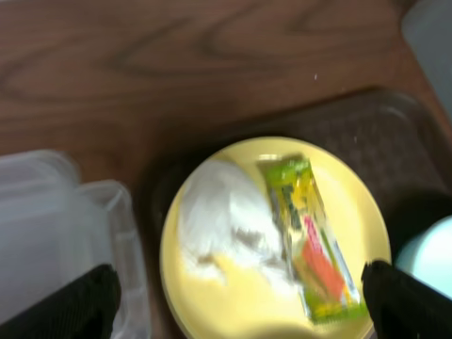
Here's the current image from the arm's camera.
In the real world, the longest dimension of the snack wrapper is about 0.134 m.
